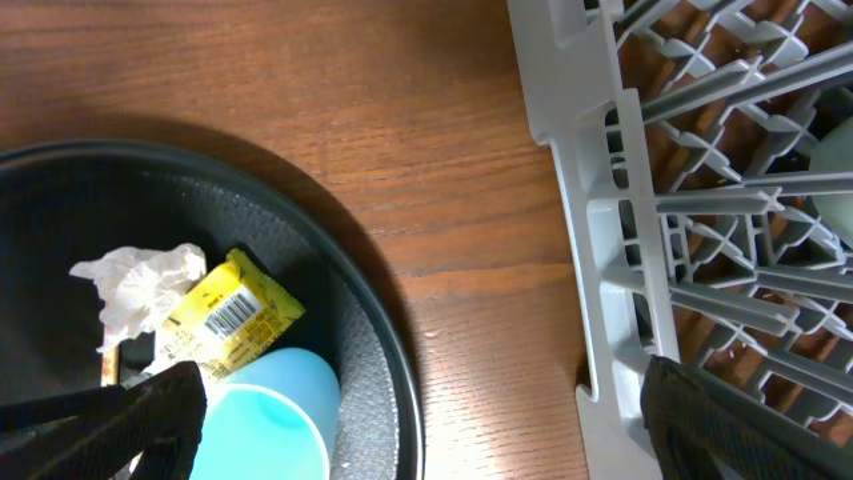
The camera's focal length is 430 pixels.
[request] Would reaching the blue cup seen at column 271, row 420 require the gripper fingertips to move farther than 9 centimetres in a straight line?
[reply] yep
[request] If the robot picked up the round tray seen at column 101, row 195 and carried it over to the blue cup seen at column 271, row 420, would it move up or down in the image?
[reply] down
[request] To reach the tissue seen at column 143, row 279, which vertical direction in the picture must the round tray seen at column 101, row 195 travel?
[reply] down
[request] gripper needs to line up with the tissue seen at column 143, row 279 — move left or right?
[reply] left
